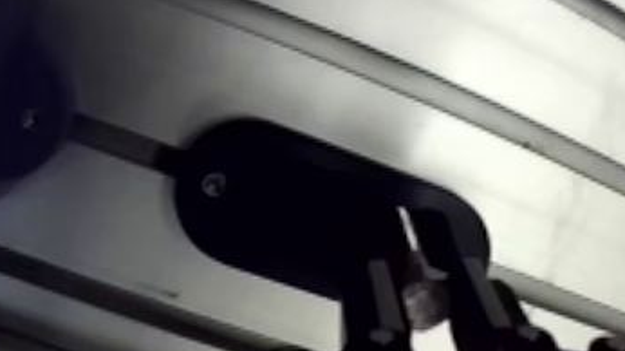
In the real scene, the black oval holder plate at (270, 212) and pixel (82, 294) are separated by 7.1 centimetres, point to point.
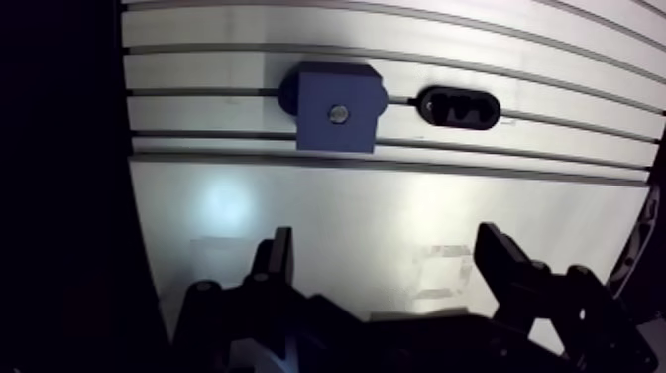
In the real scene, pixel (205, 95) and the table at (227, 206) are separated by 13.6 centimetres, point to point.
